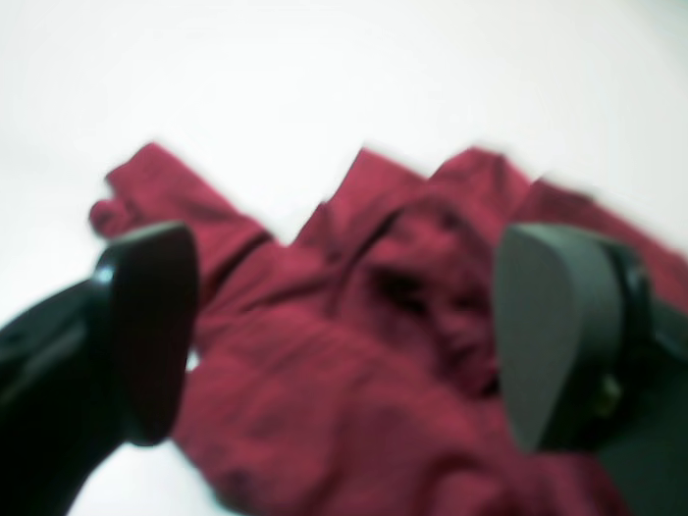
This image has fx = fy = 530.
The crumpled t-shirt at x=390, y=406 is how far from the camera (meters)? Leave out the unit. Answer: 0.211
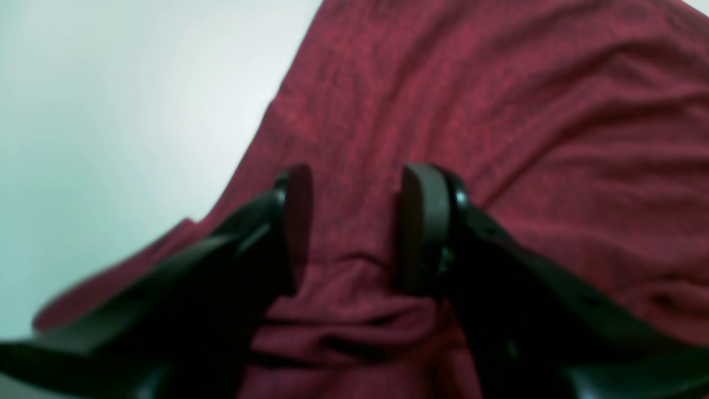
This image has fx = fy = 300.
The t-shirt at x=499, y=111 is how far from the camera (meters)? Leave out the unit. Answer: 0.154
